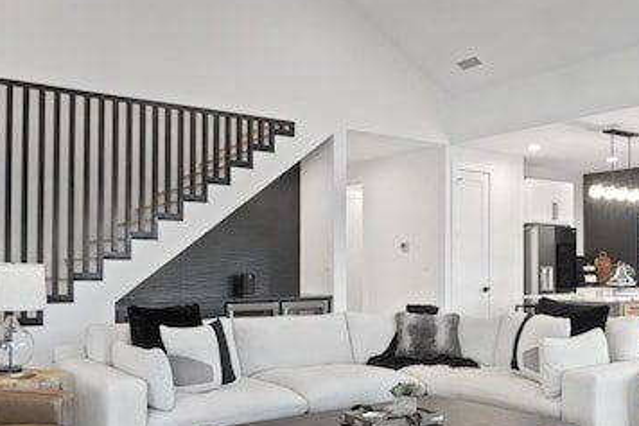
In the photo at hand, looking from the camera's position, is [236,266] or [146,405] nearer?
[146,405]

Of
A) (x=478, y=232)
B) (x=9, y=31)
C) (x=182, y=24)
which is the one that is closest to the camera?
(x=9, y=31)

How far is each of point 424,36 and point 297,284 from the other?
2.95 metres

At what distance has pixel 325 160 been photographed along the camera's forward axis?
23.0ft

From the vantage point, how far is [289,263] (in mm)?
7293

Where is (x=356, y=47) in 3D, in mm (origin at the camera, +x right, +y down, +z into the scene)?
(375, -1734, 7213)

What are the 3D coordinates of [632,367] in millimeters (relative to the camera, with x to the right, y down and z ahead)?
(1815, 905, 3937)

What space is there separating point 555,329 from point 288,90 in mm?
3570

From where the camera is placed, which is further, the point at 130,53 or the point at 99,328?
the point at 130,53

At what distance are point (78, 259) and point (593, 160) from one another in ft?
21.8

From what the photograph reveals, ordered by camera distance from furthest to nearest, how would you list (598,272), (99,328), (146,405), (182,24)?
(598,272), (182,24), (99,328), (146,405)

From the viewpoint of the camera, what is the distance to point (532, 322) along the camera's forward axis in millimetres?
4444

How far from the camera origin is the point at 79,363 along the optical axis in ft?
12.7

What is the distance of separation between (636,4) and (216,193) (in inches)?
151

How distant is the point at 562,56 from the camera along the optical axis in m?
6.60

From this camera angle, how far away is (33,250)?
6.31 metres

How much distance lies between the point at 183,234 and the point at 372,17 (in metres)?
3.19

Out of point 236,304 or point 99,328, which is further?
point 236,304

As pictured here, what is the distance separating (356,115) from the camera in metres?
7.13

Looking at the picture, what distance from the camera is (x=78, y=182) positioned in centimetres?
653

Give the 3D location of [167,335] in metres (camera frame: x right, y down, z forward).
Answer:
(-0.92, 0.74, 3.92)

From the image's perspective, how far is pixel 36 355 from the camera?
487 centimetres

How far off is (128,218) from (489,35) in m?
3.89
